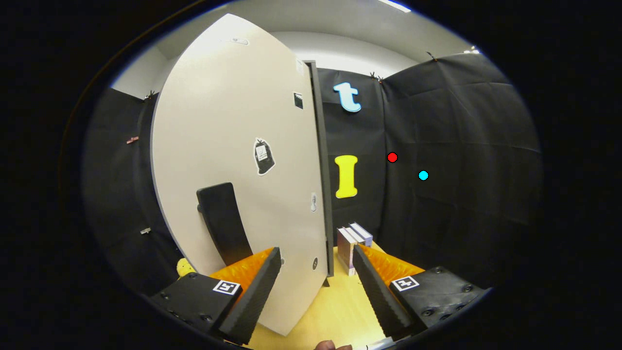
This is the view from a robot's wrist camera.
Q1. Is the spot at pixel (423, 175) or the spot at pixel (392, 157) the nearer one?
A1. spot at pixel (423, 175)

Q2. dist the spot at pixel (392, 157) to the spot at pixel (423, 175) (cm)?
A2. 25.7

